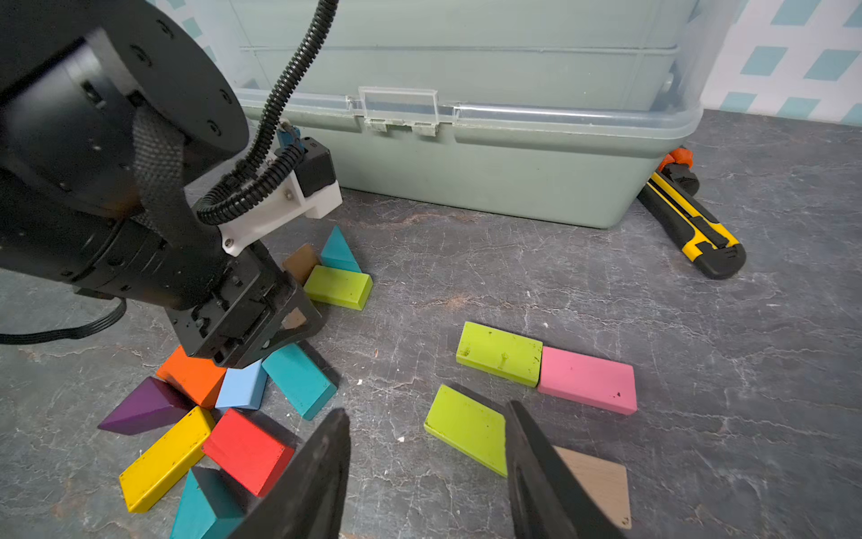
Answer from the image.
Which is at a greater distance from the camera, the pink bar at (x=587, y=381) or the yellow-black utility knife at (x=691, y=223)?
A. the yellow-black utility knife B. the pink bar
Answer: A
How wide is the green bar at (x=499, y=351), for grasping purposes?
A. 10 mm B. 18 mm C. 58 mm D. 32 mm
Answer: D
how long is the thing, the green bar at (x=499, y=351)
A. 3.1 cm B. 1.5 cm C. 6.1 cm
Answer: C
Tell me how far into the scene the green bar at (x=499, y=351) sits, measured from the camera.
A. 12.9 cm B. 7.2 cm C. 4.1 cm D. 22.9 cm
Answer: D
